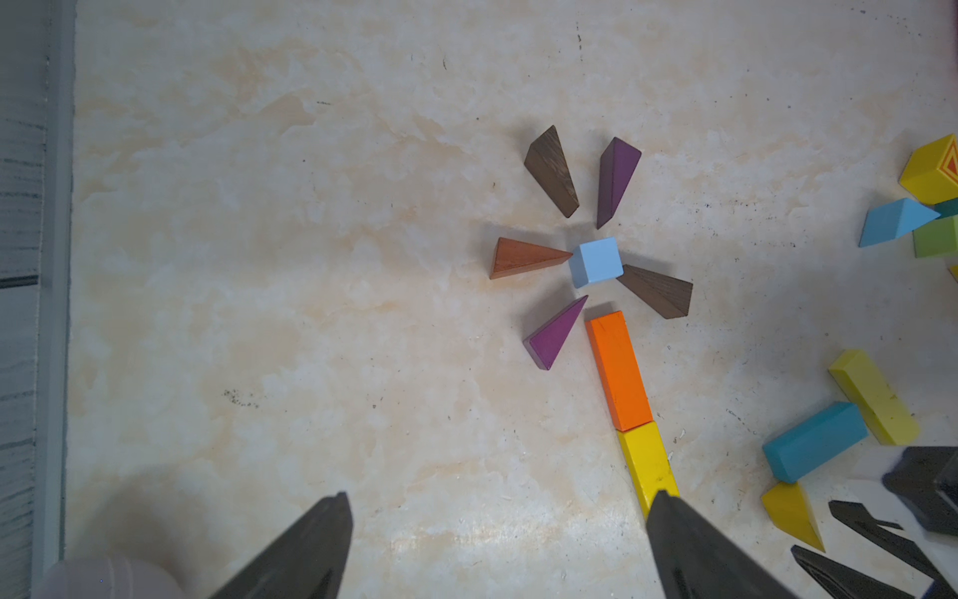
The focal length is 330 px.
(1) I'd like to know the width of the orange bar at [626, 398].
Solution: About 3.2 cm.
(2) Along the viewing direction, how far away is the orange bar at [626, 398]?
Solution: About 27.1 cm.
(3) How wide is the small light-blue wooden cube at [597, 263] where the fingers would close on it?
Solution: About 3.7 cm.
